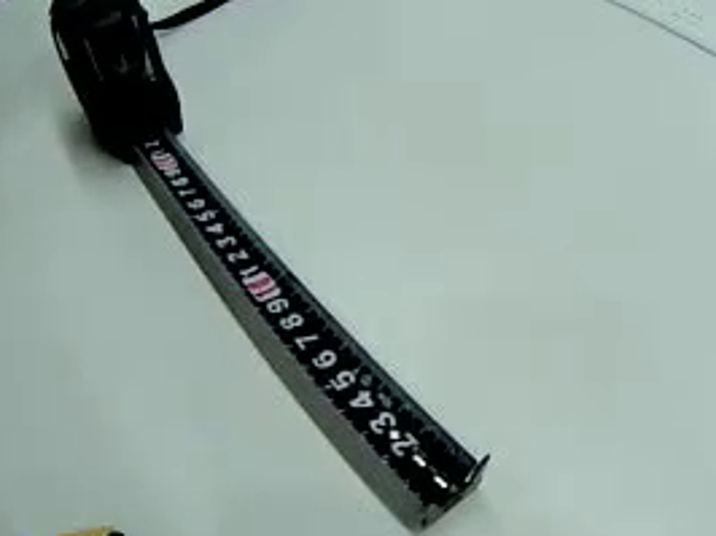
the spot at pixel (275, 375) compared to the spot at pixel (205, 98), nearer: spot at pixel (275, 375)
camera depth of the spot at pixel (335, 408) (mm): 171
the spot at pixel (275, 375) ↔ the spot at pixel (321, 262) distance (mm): 50
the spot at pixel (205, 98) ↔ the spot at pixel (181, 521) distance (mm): 226
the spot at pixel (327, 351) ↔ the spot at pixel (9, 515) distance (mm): 140
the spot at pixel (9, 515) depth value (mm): 169
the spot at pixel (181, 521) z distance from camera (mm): 165
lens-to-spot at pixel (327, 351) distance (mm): 184
